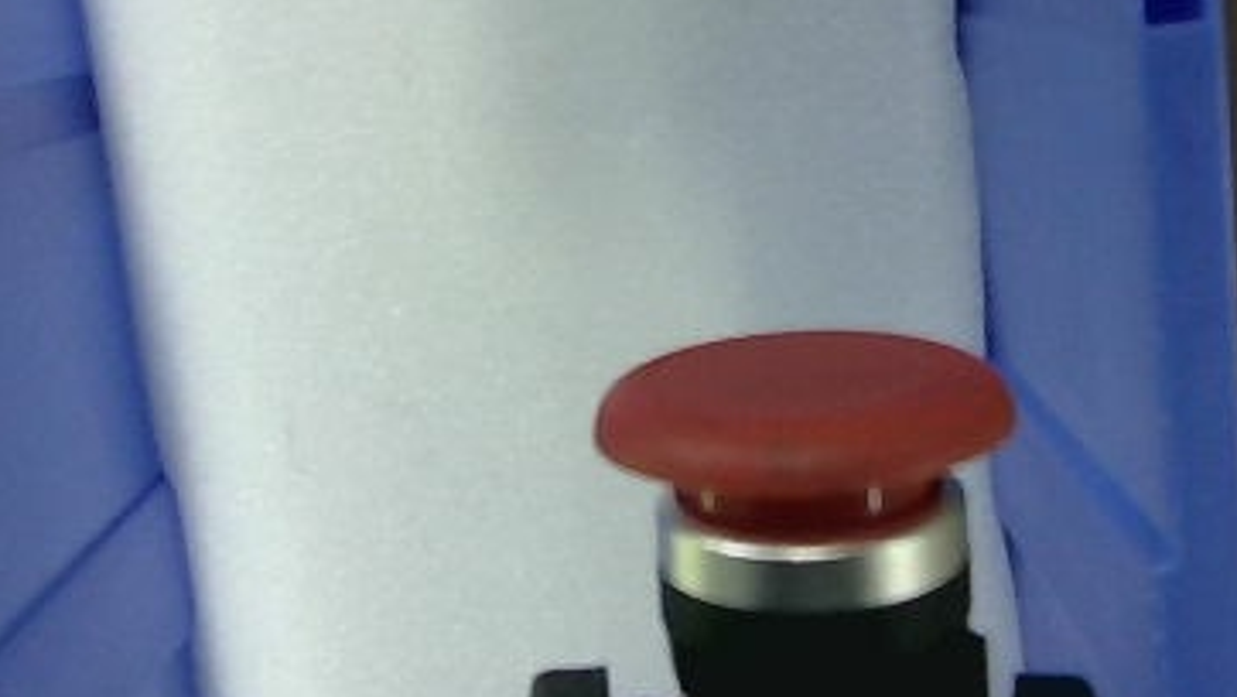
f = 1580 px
Whats the length of the red button
I need it in cm.
3.7 centimetres.
What's the depth of the red button in this frame? I need it in cm.
13.4 centimetres.
